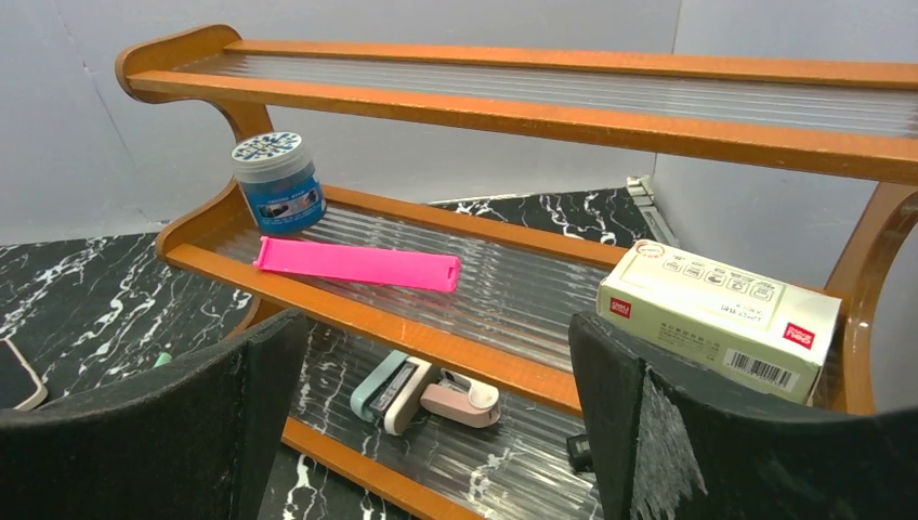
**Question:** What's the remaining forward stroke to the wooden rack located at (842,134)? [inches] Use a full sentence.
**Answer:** The forward offset of the wooden rack located at (842,134) from the gripper's fingertips along the approach axis is 2.3 in.

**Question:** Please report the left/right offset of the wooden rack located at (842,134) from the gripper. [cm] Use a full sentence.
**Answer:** Taken left-right from the claw, the wooden rack located at (842,134) is located 14.5 cm to the right.

